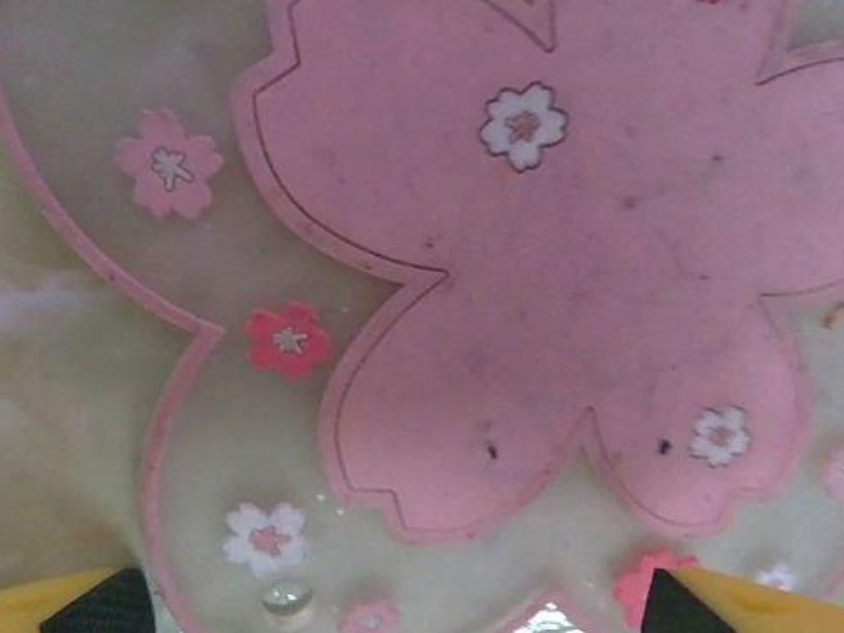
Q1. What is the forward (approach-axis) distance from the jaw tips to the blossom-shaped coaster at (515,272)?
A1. That'd be 1.6 centimeters.

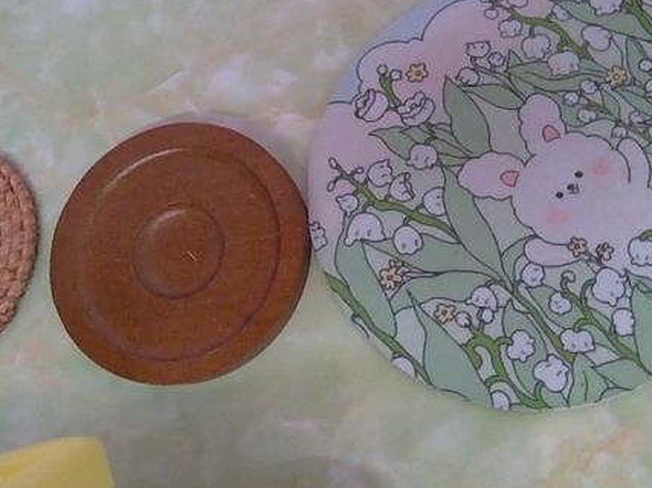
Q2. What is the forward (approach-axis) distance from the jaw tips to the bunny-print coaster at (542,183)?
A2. That'd be 15.2 centimeters.

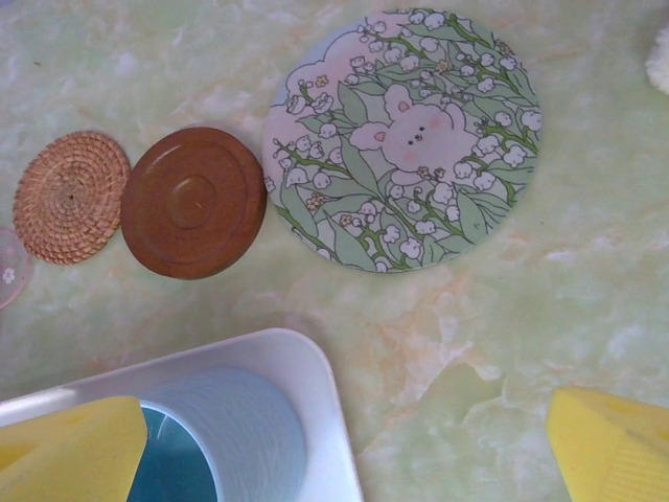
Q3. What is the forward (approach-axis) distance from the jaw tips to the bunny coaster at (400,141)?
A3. That'd be 19.7 centimeters.

